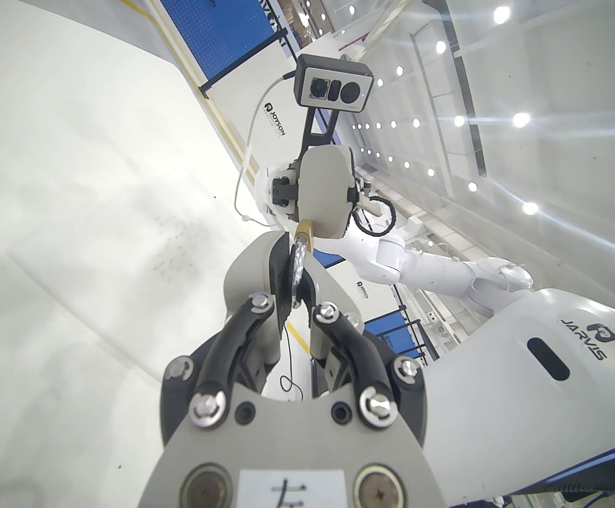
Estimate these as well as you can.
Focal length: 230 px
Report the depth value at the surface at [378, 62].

6.71 meters.

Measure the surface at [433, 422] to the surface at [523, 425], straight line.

0.12 meters.

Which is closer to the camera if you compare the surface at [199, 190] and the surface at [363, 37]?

The surface at [199, 190].

